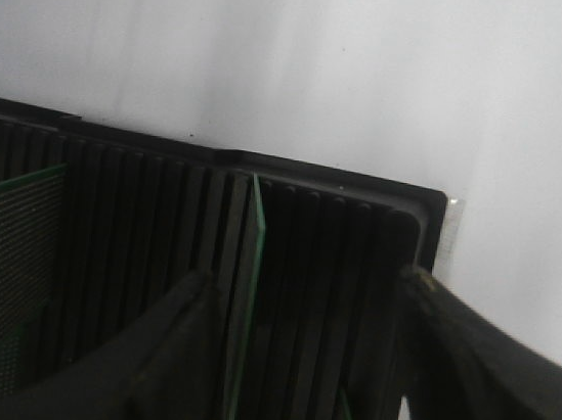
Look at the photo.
**Please determine whether the surface at (73, 61) is closer to the camera than the surface at (126, 249). Reply YES or NO.**
NO

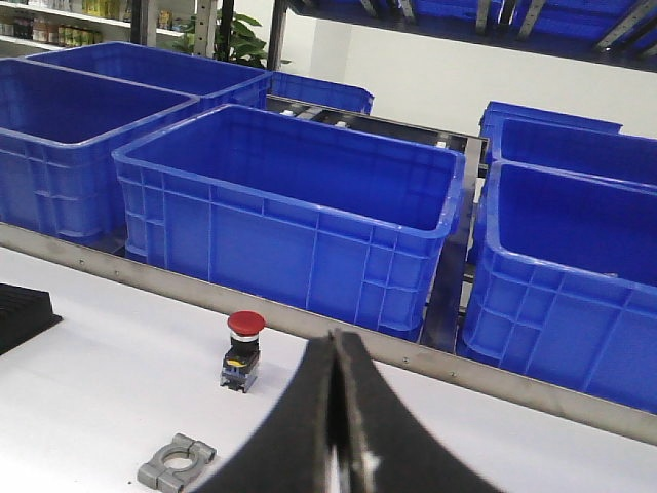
**Please determine whether the surface at (635, 333) is closer to the camera than the surface at (21, 171). Reply YES or NO.**
YES

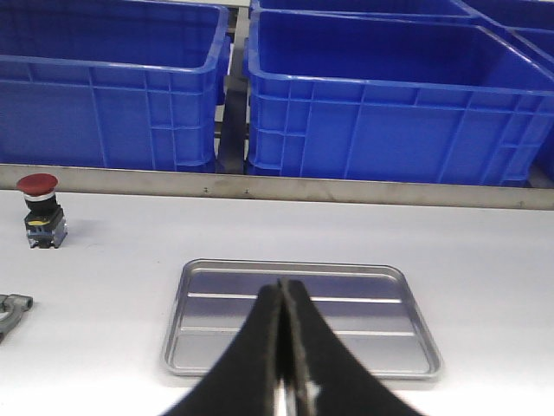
**Please determine whether the surface at (163, 305) is closer to the camera than the surface at (385, 103). Reply YES or NO.**
YES

